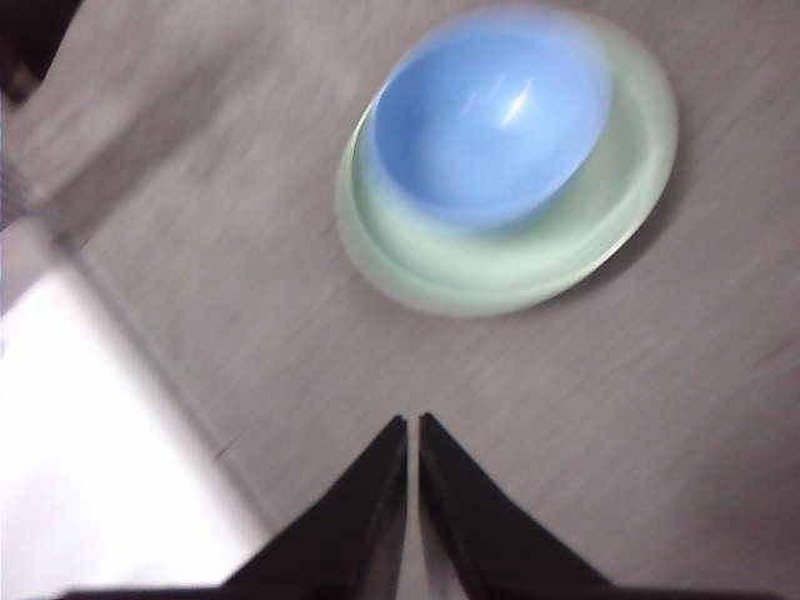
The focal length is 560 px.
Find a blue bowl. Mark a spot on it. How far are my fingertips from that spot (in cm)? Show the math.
Where the fingertips would meet: pixel (414, 433), depth ≈ 12.3 cm
Blue bowl: pixel (489, 115), depth ≈ 36.1 cm
Ahead = object depth - fingertip depth = 36.1 - 12.3 = 23.8 cm
Right of the fingertips ≈ 5.0 cm
Down from the fingertips ≈ -14.7 cm
Distance = sqrt(ahead^2 + right^2 + down^2) = sqrt(23.8^2 + 5.0^2 + (-14.7)^2) = 28.4 cm
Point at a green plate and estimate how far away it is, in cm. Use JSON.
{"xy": [631, 163], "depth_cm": 34.8}
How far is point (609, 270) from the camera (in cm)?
33.5
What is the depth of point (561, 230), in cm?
34.5
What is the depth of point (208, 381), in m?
0.375
